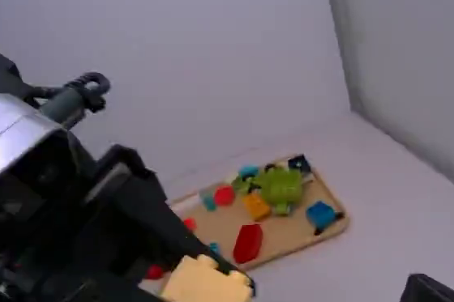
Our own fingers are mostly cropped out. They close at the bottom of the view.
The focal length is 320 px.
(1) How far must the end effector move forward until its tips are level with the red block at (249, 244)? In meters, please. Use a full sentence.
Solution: The approach-axis offset between the TCP and the red block at (249, 244) is 0.315 meters.
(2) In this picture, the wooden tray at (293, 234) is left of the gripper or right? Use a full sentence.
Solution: In the photo, the wooden tray at (293, 234) is found to the right of the gripper.
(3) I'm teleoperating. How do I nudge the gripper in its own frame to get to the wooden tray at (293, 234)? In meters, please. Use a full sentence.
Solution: Move 0.065 meters to the right, 0.225 meters down and 0.339 meters forward.
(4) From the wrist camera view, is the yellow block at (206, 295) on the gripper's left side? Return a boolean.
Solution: true
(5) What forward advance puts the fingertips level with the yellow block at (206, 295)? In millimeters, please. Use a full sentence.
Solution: The gripper's remaining advance to be level with the yellow block at (206, 295) is 25 millimeters.
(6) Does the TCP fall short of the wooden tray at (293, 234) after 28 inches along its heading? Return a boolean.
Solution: false
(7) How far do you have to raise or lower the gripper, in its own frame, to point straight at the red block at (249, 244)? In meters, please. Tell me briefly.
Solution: Shift 0.228 meters down.
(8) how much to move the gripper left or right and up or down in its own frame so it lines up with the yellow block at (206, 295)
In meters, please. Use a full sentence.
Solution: The gripper should go 0.019 meters to the left and 0.027 meters down.
